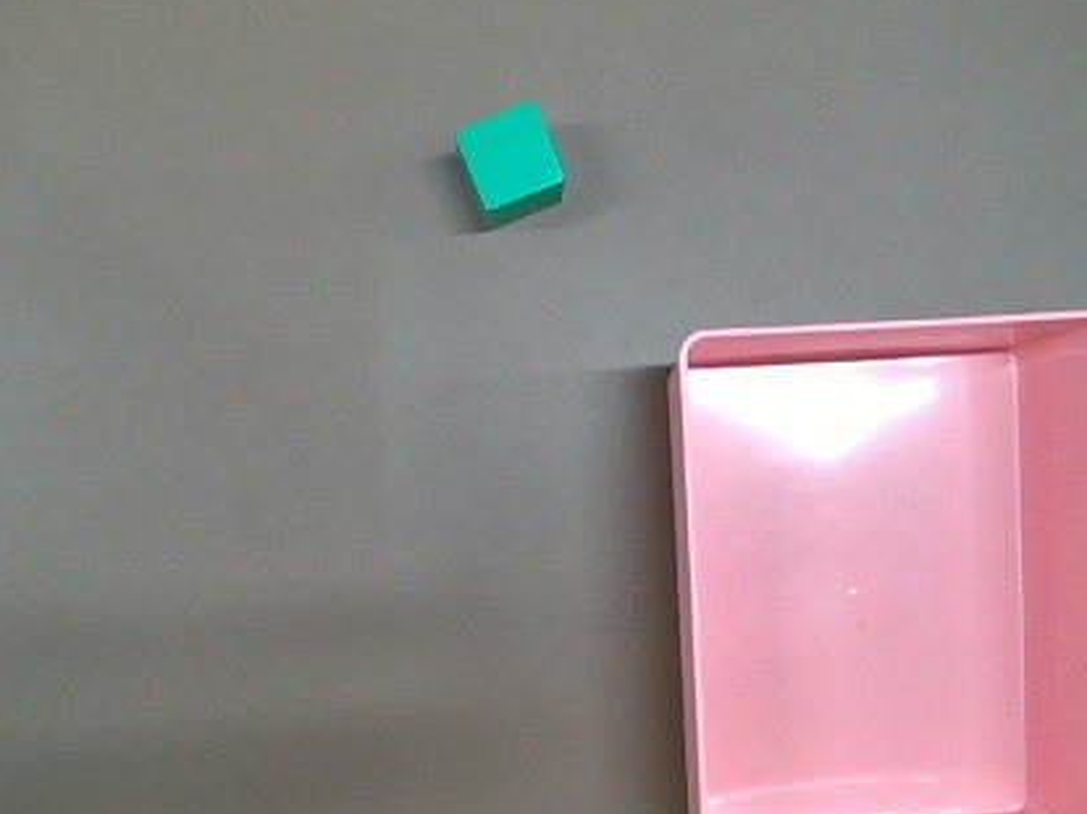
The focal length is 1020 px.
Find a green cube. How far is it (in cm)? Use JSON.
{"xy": [508, 156], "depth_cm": 57.2}
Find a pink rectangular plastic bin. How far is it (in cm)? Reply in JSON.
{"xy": [904, 492], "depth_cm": 63.8}
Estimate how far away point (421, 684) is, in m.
0.64
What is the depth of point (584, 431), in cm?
63.0
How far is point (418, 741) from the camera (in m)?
0.64
